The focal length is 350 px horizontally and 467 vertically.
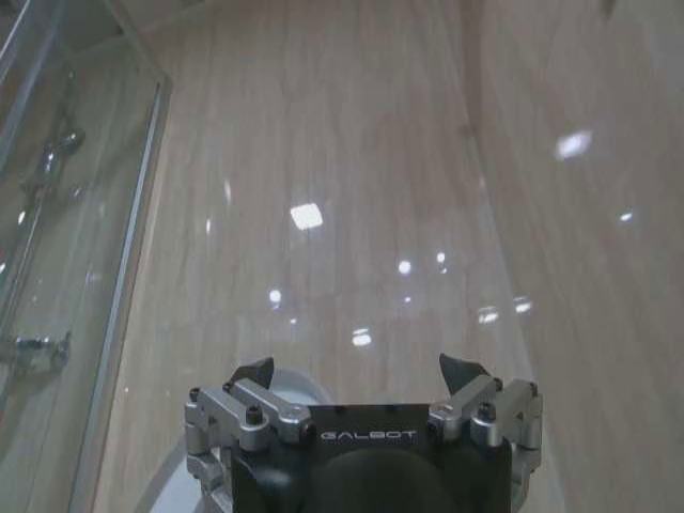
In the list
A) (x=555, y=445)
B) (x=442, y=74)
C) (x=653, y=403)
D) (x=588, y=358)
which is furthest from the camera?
(x=442, y=74)

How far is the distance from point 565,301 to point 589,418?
0.120 meters

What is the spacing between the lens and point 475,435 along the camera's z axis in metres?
0.125

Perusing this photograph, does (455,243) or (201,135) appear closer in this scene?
(455,243)

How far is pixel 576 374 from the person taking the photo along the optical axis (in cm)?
48.9

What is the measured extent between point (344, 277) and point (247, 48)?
2.965ft

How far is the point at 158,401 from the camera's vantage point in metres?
0.920

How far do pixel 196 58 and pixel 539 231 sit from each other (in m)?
1.428

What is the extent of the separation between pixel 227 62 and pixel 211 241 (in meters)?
0.633

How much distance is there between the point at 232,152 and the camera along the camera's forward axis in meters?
1.169

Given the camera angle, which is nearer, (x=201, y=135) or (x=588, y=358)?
(x=588, y=358)

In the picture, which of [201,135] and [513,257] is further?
[201,135]

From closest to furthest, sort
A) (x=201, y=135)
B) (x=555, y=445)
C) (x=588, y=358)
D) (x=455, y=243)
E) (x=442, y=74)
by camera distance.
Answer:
1. (x=588, y=358)
2. (x=555, y=445)
3. (x=455, y=243)
4. (x=442, y=74)
5. (x=201, y=135)

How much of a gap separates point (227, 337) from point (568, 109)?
0.837 m

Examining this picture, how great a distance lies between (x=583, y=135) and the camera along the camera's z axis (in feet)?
1.295

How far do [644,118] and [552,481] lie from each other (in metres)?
0.524

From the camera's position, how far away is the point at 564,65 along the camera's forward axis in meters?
0.417

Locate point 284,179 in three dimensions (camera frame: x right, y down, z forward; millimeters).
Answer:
(-187, -190, 1066)

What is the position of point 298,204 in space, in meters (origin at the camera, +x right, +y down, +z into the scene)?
(-0.137, -0.125, 1.017)

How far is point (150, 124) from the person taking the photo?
1344mm

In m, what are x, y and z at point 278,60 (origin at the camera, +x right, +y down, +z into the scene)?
(-0.250, -0.560, 1.288)

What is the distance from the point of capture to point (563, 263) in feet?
1.593

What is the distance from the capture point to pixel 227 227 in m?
1.064
